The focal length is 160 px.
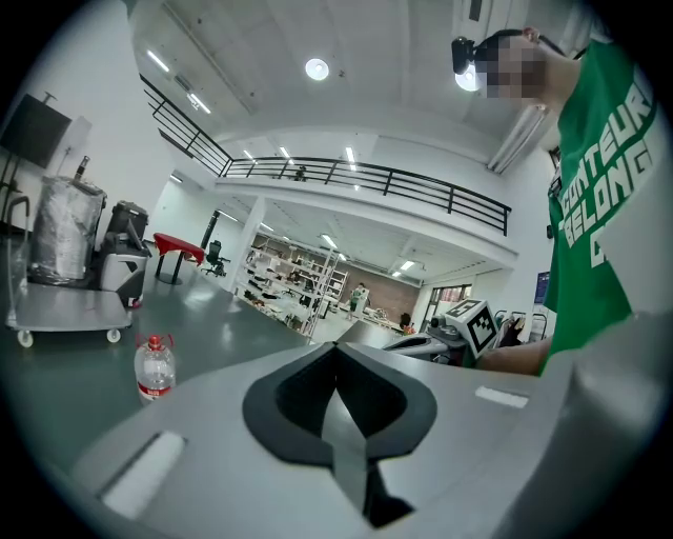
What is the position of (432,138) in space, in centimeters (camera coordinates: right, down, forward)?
(227.4, -303.3, 282.3)

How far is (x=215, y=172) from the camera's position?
12.848 feet

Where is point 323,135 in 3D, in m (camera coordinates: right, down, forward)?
(-0.497, -4.894, 4.948)

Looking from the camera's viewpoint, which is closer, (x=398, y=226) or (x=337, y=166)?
(x=398, y=226)

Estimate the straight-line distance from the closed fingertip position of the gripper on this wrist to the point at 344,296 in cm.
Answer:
734.7

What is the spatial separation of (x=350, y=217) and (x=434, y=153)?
2730 millimetres

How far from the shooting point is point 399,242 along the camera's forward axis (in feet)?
12.68

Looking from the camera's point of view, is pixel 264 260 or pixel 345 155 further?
pixel 345 155

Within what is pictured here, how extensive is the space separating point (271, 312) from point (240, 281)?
1.05m

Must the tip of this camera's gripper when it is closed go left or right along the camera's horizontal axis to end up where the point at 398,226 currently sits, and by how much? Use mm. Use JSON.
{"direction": "right", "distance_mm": 1050}

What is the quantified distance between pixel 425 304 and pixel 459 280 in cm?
259.1

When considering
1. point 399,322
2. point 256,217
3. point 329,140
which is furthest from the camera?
point 399,322

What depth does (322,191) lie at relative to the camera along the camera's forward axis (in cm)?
290.5

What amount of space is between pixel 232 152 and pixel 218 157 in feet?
12.42

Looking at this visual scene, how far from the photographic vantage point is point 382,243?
171.82 inches

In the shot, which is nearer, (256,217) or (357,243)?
(256,217)

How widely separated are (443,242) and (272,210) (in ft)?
15.73

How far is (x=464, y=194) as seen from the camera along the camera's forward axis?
2.62 metres

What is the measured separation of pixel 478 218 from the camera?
2483 millimetres

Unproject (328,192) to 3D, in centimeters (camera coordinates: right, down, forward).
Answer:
(-15.4, -141.5, 287.0)

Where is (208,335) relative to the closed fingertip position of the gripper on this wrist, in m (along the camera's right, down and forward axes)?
(-1.508, 0.758, 1.376)

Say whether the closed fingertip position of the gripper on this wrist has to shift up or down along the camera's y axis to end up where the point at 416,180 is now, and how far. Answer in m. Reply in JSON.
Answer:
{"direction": "up", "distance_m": 1.820}

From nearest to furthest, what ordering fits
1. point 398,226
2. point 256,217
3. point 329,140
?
1. point 398,226
2. point 256,217
3. point 329,140

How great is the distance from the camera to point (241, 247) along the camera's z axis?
10.710 ft

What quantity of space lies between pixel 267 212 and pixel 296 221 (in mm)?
1053

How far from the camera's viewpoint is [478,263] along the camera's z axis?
300.3 cm

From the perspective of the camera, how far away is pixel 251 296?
348.7 cm
